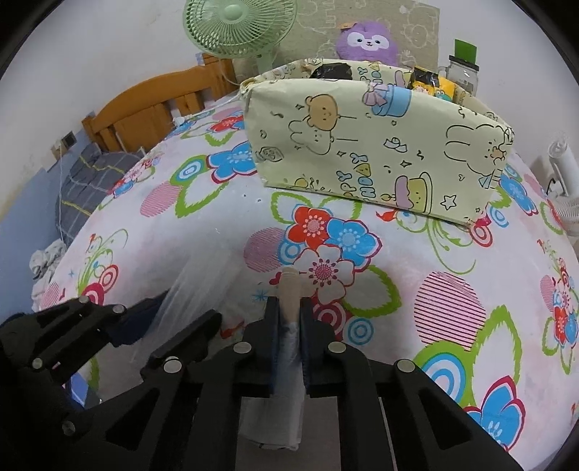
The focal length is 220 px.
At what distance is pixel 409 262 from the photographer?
0.458 ft

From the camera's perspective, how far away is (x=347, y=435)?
0.139 feet

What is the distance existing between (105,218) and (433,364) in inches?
14.47

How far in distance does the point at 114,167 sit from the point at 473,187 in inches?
41.24

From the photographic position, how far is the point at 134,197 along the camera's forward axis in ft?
0.778

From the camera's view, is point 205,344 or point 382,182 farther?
point 382,182

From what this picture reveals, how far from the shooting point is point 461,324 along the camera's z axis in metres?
0.107

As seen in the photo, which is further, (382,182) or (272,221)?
(272,221)

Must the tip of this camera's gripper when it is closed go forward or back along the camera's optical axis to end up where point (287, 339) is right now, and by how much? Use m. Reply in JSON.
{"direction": "back", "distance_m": 0.025}

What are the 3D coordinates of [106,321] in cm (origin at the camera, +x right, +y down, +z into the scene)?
(-9.9, 4.0, 8.6)

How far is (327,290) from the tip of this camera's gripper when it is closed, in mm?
27

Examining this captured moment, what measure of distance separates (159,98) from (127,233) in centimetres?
69.9

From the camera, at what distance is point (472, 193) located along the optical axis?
0.120m

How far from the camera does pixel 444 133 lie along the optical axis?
0.323ft

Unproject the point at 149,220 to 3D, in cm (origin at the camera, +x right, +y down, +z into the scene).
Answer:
(-14.7, -3.0, 20.2)

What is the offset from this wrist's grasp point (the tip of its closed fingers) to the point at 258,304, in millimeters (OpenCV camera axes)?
(-19, -1, 7)

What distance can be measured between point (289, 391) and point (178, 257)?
13.3cm

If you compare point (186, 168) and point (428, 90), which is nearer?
point (428, 90)

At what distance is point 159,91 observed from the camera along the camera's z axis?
0.538 m

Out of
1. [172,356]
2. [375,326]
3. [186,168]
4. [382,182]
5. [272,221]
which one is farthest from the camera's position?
[186,168]

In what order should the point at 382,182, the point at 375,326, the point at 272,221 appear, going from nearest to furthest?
the point at 375,326, the point at 382,182, the point at 272,221

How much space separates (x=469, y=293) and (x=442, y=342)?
0.146 ft

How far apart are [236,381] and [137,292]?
0.451 feet

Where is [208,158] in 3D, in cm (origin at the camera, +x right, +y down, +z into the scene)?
(-10.1, -11.4, 25.5)

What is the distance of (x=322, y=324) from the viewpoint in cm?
9.8

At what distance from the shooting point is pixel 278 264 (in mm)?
152

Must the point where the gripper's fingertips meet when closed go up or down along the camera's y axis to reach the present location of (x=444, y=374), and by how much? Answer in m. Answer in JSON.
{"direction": "down", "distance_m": 0.038}
